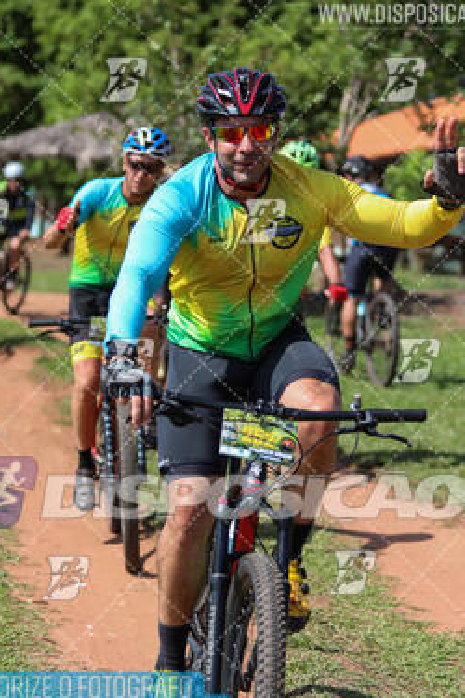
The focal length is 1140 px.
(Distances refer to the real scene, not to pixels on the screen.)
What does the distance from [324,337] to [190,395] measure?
11.0 m

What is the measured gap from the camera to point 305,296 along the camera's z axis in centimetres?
1610

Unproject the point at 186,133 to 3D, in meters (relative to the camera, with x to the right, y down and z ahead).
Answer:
(-0.78, -3.72, 19.83)

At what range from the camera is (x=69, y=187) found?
114ft

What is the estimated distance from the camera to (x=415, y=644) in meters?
5.70

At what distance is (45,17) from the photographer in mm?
34298

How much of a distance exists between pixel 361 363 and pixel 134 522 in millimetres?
7449

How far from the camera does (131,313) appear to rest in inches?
150

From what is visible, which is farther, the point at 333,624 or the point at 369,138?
the point at 369,138

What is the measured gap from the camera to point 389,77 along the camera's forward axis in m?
17.6

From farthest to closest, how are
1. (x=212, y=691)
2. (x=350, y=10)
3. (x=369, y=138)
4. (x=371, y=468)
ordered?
(x=369, y=138) → (x=350, y=10) → (x=371, y=468) → (x=212, y=691)

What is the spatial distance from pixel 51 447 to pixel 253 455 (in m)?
6.55

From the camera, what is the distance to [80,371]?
7.45m

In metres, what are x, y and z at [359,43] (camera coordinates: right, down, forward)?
(2.09, -4.98, 18.77)

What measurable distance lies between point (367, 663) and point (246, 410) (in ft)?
7.27

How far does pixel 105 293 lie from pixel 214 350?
3512 millimetres

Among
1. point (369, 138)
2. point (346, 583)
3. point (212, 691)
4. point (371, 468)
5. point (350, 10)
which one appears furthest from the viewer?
point (369, 138)

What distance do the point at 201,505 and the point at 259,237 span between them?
1.00 metres

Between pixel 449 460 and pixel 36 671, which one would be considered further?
pixel 449 460

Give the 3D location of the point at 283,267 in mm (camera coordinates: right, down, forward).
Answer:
(190, -303, 4231)

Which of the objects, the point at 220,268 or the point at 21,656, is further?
the point at 21,656

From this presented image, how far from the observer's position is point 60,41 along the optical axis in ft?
111

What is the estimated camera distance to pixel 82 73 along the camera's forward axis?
31.5 metres
